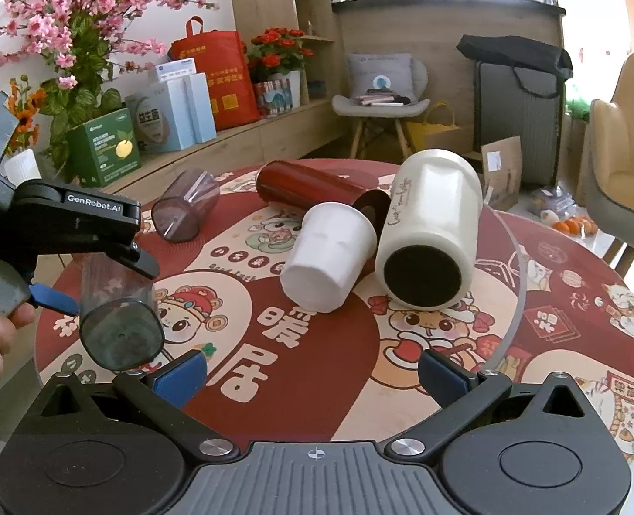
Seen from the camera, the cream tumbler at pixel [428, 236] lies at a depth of 7.7 in.
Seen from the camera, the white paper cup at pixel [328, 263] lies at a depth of 8.7 in.
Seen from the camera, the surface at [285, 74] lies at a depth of 51.2 in.
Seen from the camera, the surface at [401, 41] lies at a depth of 60.5 in.
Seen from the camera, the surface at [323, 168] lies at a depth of 22.4 in.
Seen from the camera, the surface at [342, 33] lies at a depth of 66.0 in.
